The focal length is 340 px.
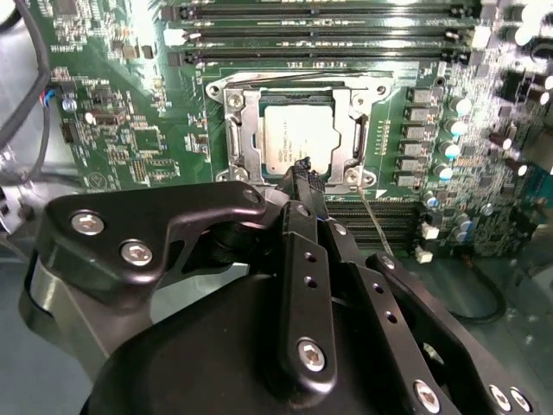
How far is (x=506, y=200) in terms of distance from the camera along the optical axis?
0.23 meters

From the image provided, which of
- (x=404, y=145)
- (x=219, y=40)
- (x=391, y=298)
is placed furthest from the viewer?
(x=404, y=145)

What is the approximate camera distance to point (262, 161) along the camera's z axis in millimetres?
209

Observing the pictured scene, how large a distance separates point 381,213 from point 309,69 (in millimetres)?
106

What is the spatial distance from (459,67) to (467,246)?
126mm

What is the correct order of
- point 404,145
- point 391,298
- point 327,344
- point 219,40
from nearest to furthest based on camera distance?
point 327,344, point 391,298, point 219,40, point 404,145

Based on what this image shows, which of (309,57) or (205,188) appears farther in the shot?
(309,57)

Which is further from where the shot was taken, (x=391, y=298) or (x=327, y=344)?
(x=391, y=298)

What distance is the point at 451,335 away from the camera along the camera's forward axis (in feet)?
0.31

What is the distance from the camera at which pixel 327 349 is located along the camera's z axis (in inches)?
2.61

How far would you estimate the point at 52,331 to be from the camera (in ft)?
0.25

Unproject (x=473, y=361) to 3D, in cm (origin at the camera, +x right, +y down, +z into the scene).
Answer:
(5.0, 3.9, 8.5)

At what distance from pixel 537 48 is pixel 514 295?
0.14 m

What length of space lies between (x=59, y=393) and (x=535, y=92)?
0.29m

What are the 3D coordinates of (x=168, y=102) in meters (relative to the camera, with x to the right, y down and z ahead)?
(-0.063, -0.060, 0.199)

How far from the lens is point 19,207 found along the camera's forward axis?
0.25 metres

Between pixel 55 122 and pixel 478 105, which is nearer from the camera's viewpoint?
pixel 478 105

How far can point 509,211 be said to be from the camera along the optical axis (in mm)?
228

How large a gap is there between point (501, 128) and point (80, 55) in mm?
245

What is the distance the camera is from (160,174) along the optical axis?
223mm

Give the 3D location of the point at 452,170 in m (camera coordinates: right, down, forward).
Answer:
(0.108, -0.021, 0.208)

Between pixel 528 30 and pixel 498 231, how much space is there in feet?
0.42

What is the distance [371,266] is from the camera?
11.7cm
